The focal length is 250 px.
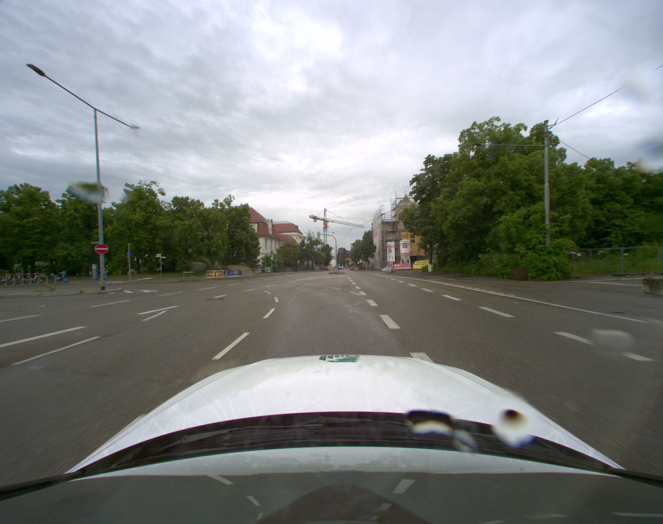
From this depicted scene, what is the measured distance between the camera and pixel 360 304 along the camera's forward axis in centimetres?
871

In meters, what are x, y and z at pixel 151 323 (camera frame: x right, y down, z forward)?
(-4.95, 1.65, 6.63)

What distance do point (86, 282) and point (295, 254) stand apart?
43.4 m

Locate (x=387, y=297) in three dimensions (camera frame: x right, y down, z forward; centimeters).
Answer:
(215, 153, 1037)

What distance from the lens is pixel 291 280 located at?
71.0 ft

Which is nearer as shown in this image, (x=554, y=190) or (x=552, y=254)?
(x=552, y=254)

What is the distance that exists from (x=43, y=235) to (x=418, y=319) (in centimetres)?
4711

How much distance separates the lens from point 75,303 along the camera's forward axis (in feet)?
35.4

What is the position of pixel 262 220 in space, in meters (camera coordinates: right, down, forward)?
(-19.20, -10.35, 64.65)

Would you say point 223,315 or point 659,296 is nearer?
point 223,315

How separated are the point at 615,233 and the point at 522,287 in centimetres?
3077

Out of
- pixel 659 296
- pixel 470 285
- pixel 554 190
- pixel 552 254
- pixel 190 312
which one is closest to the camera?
pixel 190 312

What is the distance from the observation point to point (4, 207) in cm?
3793

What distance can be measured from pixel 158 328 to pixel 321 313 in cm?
409

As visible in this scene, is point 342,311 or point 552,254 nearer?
point 342,311

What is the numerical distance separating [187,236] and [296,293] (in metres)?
30.2

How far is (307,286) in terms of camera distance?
1607 centimetres

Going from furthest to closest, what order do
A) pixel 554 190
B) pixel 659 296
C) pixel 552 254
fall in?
1. pixel 554 190
2. pixel 552 254
3. pixel 659 296

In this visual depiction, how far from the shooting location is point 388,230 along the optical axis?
58896 mm

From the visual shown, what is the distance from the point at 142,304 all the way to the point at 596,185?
52427 millimetres

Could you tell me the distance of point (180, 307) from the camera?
902cm

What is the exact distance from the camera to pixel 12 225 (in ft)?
97.8

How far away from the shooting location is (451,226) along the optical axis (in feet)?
72.7
